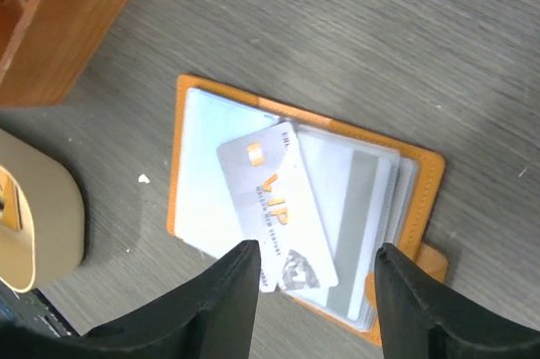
Which side of the silver VIP card at (264, 172) is the inner side, facing the orange wallet, in the image, right or left?
Right

Drawing a vertical line through the silver VIP card at (264, 172), how many of the orange wallet and the silver VIP card at (264, 172) lie strictly to its right in the picture: one or none?
One

